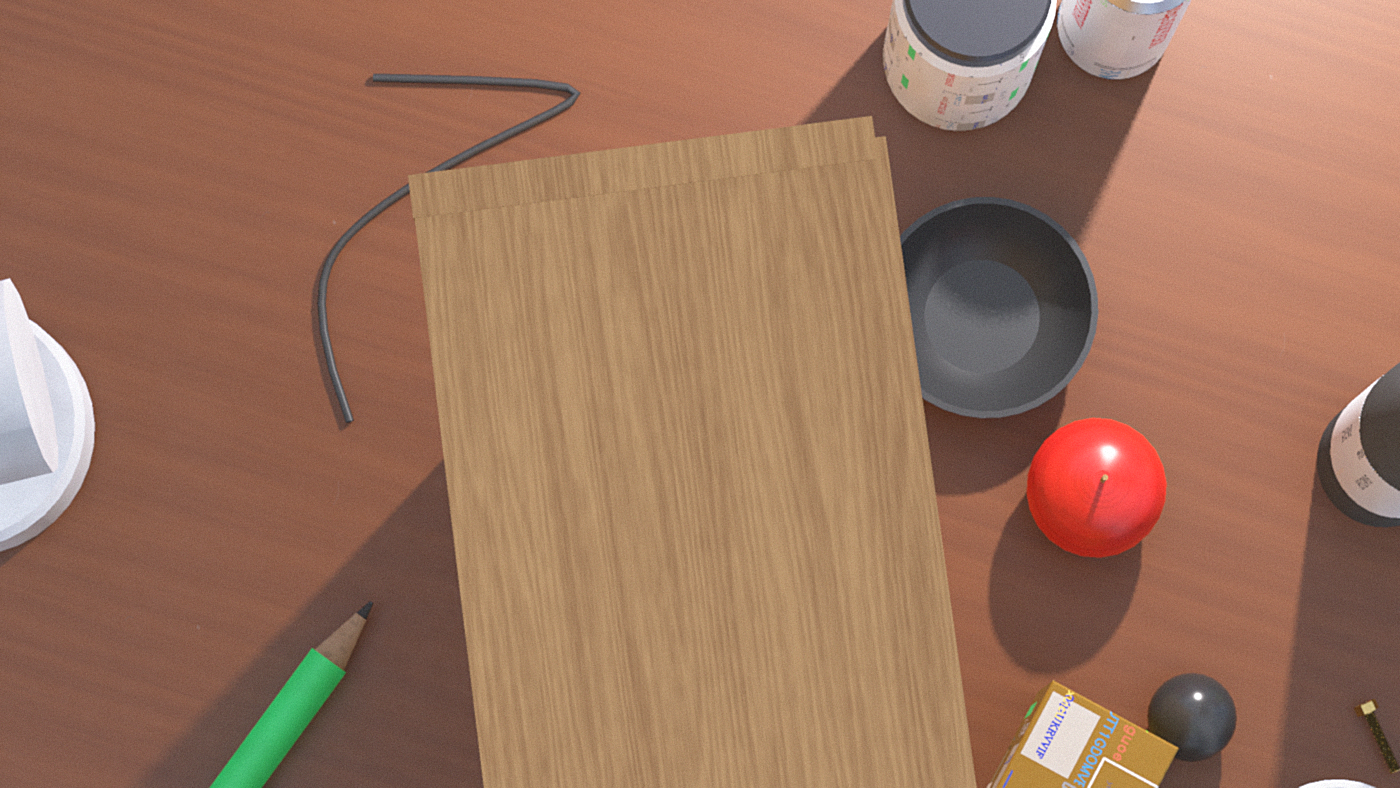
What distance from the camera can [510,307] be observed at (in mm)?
1234

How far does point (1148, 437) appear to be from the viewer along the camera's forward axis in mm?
1760

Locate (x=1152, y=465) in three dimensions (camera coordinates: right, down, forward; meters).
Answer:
(0.201, 0.032, 1.710)

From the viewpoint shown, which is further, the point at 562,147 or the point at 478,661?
the point at 562,147

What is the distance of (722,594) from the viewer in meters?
1.221

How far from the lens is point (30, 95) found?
1783 mm

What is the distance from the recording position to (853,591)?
1.221 metres

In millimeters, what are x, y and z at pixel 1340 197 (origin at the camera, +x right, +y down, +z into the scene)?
(296, -91, 1775)

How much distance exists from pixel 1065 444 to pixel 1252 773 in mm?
175

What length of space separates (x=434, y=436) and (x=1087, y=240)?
314 mm

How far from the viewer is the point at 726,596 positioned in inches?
48.06

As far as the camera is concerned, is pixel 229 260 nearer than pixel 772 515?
No

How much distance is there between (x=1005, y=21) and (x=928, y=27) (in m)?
0.033

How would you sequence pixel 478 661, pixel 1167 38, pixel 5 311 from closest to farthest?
pixel 478 661 < pixel 5 311 < pixel 1167 38

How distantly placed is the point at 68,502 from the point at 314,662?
5.35 inches

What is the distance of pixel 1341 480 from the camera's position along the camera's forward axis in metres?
1.710

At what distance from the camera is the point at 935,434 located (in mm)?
1760
